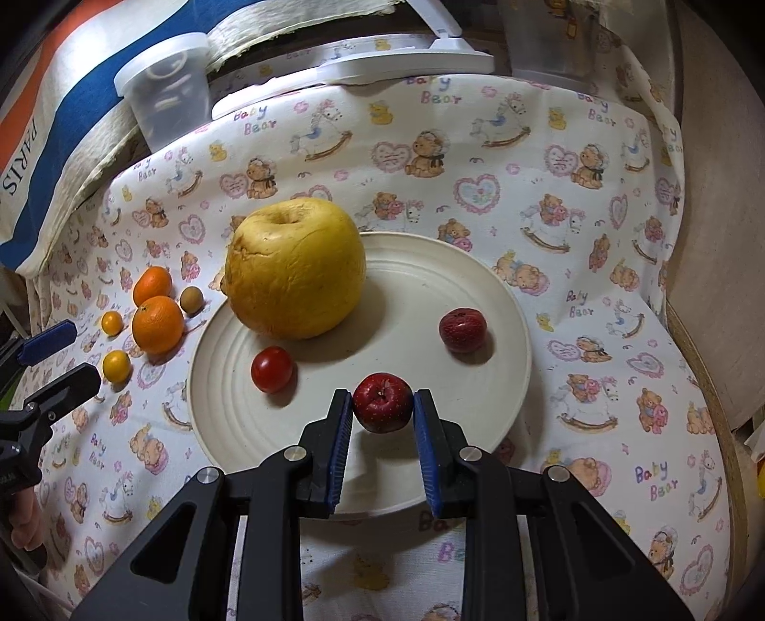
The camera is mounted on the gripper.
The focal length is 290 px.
Pulling the cream plate at pixel (502, 305) to centre it in the picture: is the leading edge its right or left side?
Answer:
left
Once the photo is flipped top to bottom, which side of the frame holds the cream plate at pixel (502, 305), right or left?
Answer:
right
